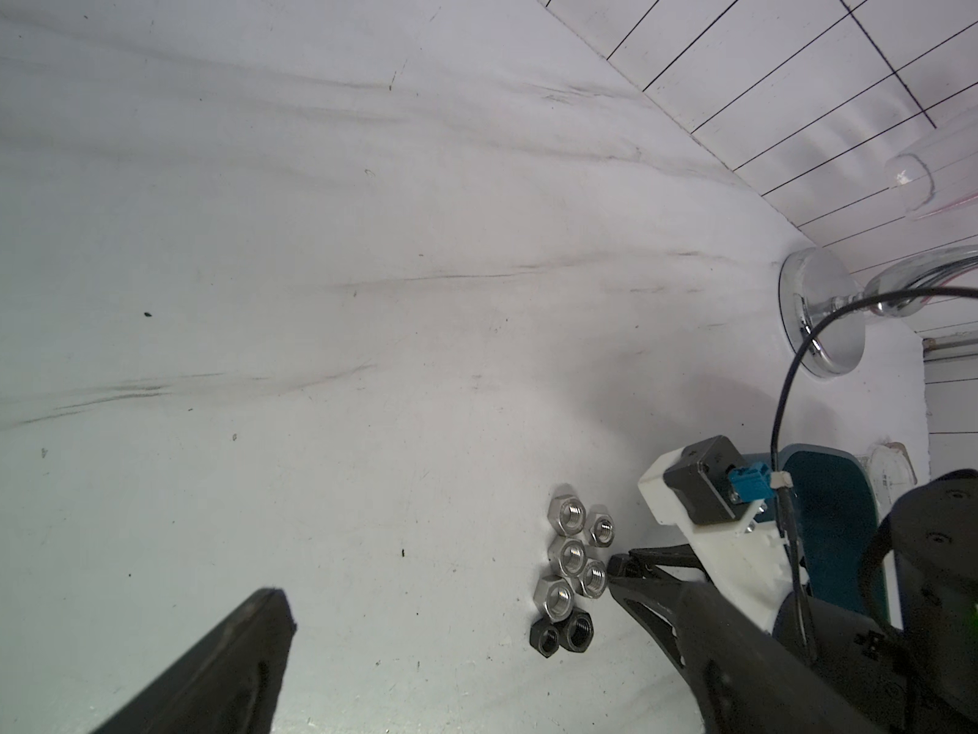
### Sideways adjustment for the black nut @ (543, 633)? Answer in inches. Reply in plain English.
The off-center distance of the black nut @ (543, 633) from the gripper centerline is 2.0 in to the right.

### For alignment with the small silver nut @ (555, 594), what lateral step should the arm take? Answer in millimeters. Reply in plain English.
To line the gripper up with the small silver nut @ (555, 594), it needs to move 63 mm to the right.

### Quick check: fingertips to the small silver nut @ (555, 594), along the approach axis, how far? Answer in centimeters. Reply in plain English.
Ignoring sideways offset, the small silver nut @ (555, 594) is ahead of the fingertips along the tool axis by 12.4 cm.

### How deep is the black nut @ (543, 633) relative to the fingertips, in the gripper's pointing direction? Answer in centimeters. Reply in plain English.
The gripper's remaining advance to be level with the black nut @ (543, 633) is 10.4 cm.

